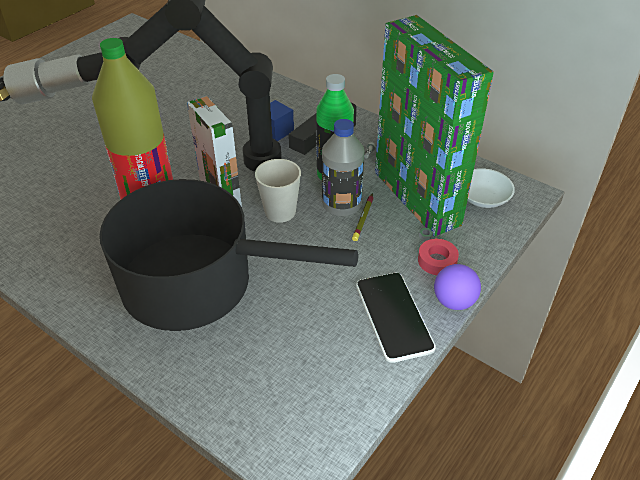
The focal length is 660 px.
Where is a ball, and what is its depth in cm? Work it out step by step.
Position in the image: (457, 287)
Opposite edges: (434, 287), (480, 287)
Size in pixels = 480 - 434 = 46 px
Real size ≈ 6.3 cm
Distance = focal length * real size / size in pixels = 660 * 6.3 / 46 = 90.4 cm
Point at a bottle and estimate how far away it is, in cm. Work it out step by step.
Position in the image: (129, 121)
Opposite edges: (107, 39), (149, 184)
Size in pixels = sqrt((149 - 107)^2 + (184 - 39)^2) = 151 px
Real size ≈ 22.2 cm
Distance = focal length * real size / size in pixels = 660 * 22.2 / 151 = 97.0 cm
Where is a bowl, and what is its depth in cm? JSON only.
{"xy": [490, 188], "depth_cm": 115.2}
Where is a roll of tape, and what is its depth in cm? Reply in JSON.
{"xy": [437, 249], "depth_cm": 104.0}
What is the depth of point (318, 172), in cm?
117.2
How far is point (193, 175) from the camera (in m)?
1.185
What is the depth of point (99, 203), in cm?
113.3
